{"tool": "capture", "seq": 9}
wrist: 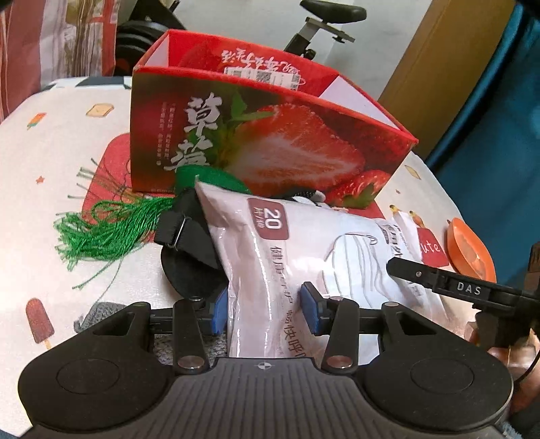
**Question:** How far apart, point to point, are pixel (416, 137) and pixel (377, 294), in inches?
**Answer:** 33.2in

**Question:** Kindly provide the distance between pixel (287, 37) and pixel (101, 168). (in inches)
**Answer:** 45.0in

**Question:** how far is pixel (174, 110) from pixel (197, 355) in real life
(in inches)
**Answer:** 7.1in

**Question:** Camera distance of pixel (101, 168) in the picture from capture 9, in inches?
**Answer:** 9.4in

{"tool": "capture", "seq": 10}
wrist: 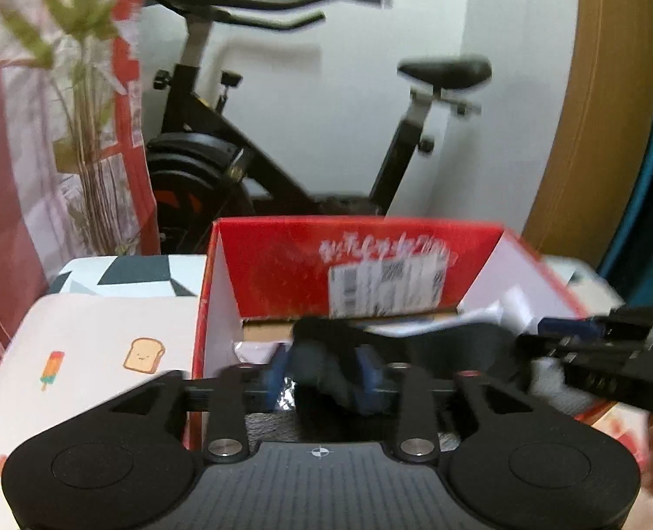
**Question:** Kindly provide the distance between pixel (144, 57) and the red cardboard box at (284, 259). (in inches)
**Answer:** 38.4in

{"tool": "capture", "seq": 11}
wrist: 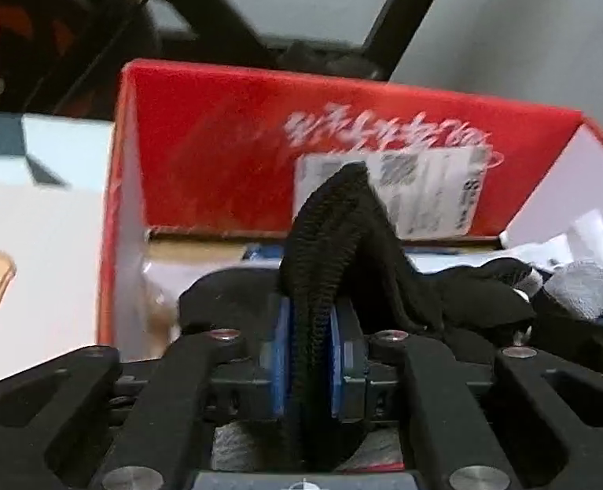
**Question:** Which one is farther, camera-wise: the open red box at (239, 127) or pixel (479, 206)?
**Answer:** Pixel (479, 206)

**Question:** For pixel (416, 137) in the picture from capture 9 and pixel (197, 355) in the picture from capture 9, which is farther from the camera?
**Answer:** Pixel (416, 137) in the picture from capture 9

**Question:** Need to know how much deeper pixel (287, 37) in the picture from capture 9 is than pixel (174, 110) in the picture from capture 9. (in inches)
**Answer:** 30.5in

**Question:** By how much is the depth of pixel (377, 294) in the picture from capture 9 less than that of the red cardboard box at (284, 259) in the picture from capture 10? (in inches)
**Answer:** 4.4in

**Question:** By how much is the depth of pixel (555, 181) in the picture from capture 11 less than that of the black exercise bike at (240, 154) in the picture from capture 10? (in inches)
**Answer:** 15.2in

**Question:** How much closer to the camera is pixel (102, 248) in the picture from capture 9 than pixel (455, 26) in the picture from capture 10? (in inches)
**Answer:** 26.2in

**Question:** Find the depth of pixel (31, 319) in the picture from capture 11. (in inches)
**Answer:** 12.5in

